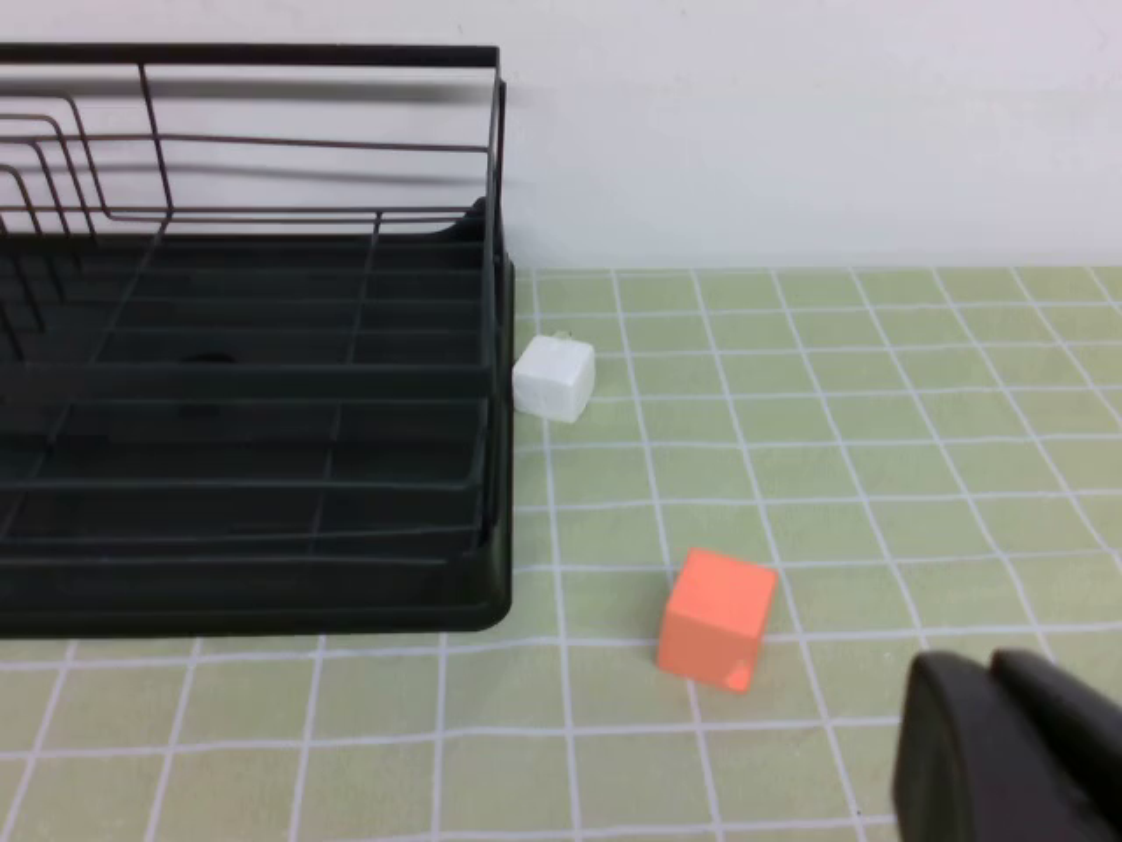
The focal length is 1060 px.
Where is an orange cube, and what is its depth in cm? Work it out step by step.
Position in the image: (717, 618)
Edge pixels: (697, 682), (731, 558)
Apparent size = √((731 - 697)² + (682 - 558)²) = 129 px
Real size ≈ 4.8 cm
Depth = focal length × real size / apparent size = 1060 × 4.8 / 129 = 39.4 cm
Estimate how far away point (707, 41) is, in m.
0.592
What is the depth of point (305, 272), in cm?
57.1
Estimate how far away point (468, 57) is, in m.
0.554
